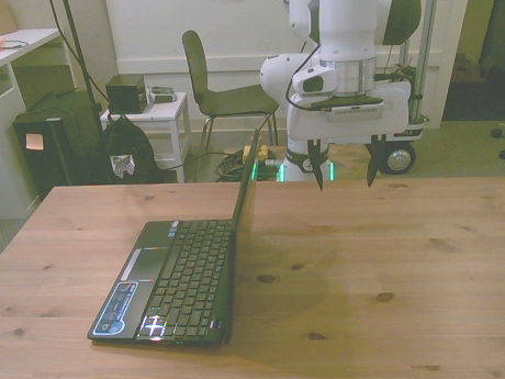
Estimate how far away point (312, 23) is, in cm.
68.3
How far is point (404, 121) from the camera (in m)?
0.70
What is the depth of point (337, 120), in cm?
70.2
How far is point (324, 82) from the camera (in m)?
0.66
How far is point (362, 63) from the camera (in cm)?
63.6
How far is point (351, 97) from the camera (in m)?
0.68
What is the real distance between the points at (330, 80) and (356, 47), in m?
0.06
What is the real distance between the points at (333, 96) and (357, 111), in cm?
4.8
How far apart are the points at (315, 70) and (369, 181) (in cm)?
21.5
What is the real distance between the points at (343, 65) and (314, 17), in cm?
10.1
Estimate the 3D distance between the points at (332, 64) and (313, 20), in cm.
8.8
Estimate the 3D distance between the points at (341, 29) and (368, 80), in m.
0.09
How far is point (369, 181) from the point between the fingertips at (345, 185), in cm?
4.2
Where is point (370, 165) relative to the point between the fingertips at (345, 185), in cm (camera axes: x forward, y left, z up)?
-3.1, -3.7, 3.2
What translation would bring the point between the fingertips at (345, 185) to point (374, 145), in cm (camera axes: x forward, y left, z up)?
-4.8, -3.9, 6.3
